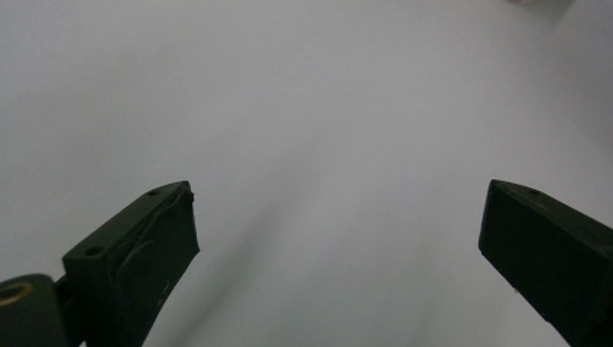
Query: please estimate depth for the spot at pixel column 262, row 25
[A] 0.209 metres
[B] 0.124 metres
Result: [A] 0.209 metres
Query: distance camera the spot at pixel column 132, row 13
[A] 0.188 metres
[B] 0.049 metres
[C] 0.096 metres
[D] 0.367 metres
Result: [A] 0.188 metres
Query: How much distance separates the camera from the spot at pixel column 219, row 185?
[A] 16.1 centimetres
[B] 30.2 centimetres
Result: [A] 16.1 centimetres
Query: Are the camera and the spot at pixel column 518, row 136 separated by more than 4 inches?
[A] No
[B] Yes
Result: [B] Yes
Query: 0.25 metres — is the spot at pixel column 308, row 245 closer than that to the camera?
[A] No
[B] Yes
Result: [B] Yes
